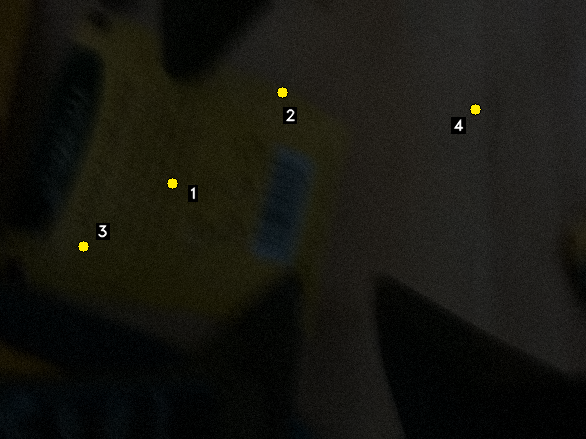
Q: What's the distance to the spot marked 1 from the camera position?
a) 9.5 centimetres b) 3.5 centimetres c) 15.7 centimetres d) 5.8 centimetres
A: a
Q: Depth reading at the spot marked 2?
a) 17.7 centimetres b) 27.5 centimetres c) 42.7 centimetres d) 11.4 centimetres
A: d
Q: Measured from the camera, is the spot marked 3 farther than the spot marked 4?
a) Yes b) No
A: b
